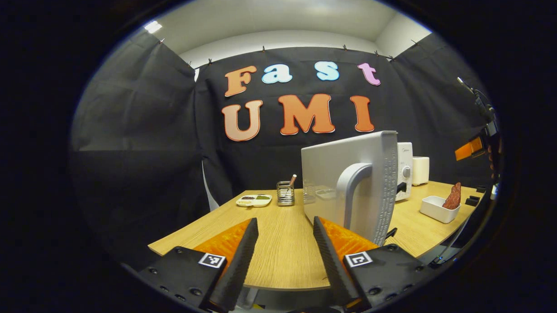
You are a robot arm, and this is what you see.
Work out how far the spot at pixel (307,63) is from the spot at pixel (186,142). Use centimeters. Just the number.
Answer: 113.8
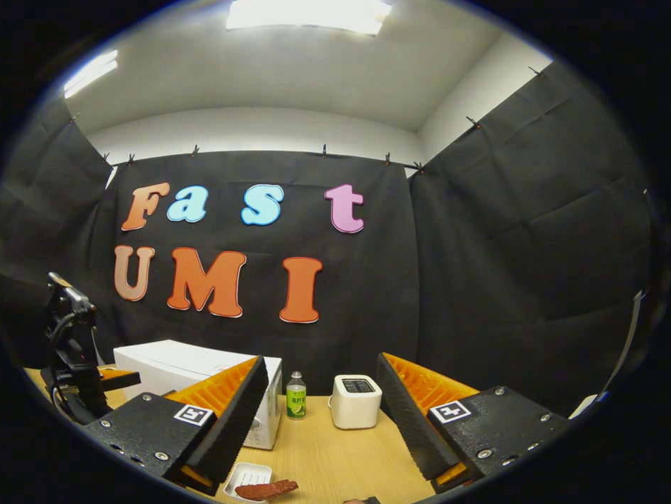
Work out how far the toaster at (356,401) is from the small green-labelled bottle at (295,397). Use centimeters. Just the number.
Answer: 18.3
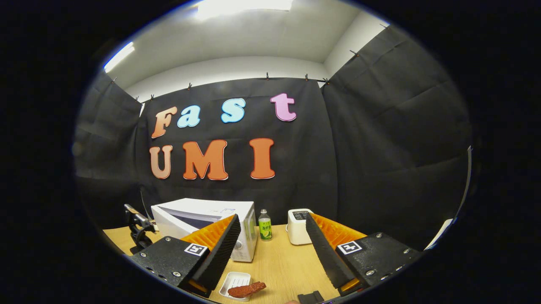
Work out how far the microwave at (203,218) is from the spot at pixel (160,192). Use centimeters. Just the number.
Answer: 75.0
